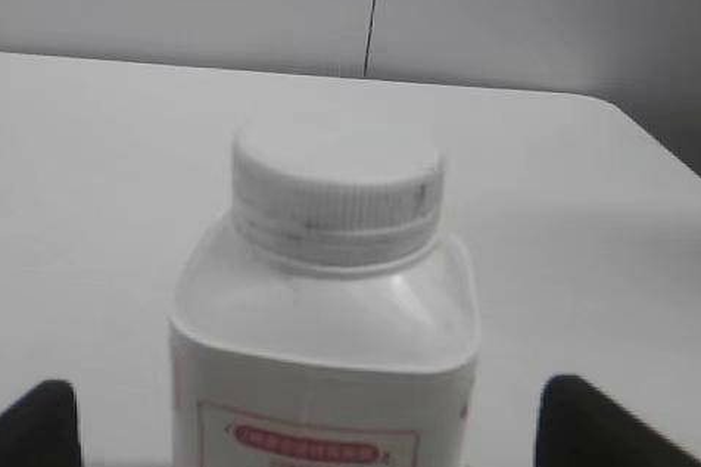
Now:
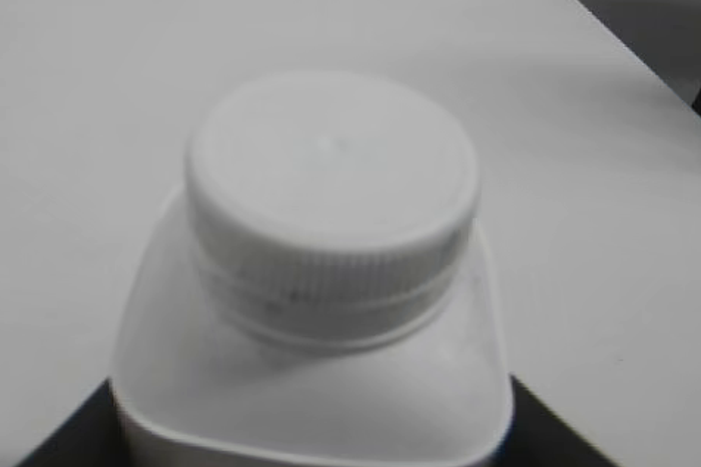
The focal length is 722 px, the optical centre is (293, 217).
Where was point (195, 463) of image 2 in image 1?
moved
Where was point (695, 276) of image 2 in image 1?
out of view
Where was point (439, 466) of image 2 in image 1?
moved
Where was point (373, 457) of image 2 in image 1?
moved
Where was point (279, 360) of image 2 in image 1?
moved
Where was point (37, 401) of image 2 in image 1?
out of view
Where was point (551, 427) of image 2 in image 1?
on the gripper
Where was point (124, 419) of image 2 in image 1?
on the gripper
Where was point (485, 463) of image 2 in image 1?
on the gripper
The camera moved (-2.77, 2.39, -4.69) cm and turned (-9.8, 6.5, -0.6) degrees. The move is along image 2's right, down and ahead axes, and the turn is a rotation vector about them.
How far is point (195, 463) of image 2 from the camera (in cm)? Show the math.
In image 1: it moved, so can't triangulate
Estimated depth ≈ 9.3 cm
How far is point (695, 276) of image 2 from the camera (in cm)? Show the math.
In image 1: out of view, so can't triangulate
Estimated depth ≈ 28.3 cm
